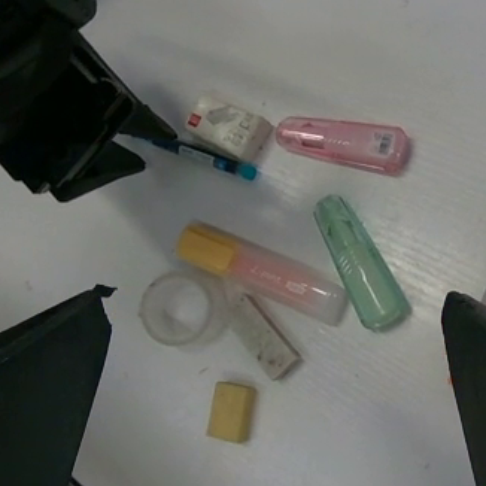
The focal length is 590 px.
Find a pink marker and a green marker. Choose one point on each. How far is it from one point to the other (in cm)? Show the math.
Pink marker: pixel (343, 143), depth ≈ 35.4 cm
Green marker: pixel (363, 264), depth ≈ 33.6 cm
Gap across the image ≈ 7.2 cm
Depth gap = 35.4 - 33.6 = 1.8 cm
Total distance = √(gap across the image² + depth gap²) = √(7.2² + 1.8²) = 7.4 cm
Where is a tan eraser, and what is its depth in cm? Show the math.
Pixel: (231, 410)
Edge pixels: (226, 440), (237, 383)
Apparent span = √((237 - 226)² + (440 - 383)²) = 58 px
Real span ≈ 3.4 cm
Distance = focal length × real span / apparent span = 590 × 3.4 / 58 = 34.6 cm
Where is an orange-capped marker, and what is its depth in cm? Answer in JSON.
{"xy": [260, 273], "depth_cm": 35.7}
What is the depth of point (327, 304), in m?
0.343
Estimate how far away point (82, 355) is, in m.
0.132
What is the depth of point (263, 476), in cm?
33.9
